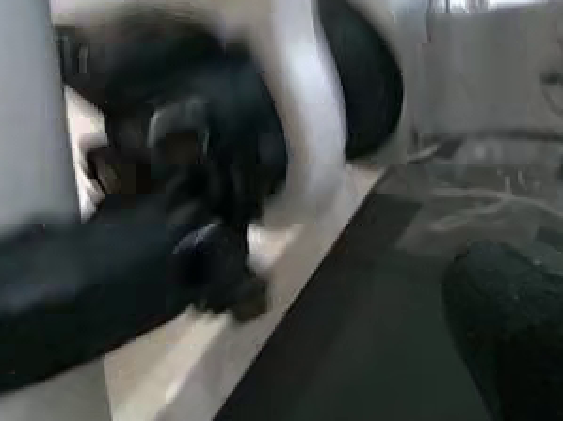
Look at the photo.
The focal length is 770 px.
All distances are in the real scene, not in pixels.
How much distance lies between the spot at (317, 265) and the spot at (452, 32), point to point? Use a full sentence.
The spot at (452, 32) lies at a distance from the spot at (317, 265) of about 218 millimeters.
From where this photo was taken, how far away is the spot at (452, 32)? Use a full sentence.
The spot at (452, 32) sits 193 millimeters from the camera.
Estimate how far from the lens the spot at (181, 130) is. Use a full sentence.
Looking through the camera, the spot at (181, 130) is about 151 millimeters away.
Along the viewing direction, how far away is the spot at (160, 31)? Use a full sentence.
The distance from the camera to the spot at (160, 31) is 162 millimeters.
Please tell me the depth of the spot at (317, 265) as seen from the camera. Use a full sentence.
From the lens, the spot at (317, 265) is about 398 millimeters away.
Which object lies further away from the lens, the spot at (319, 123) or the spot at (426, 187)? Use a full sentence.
Comparing the spot at (319, 123) with the spot at (426, 187), the object at greater depth is the spot at (426, 187).
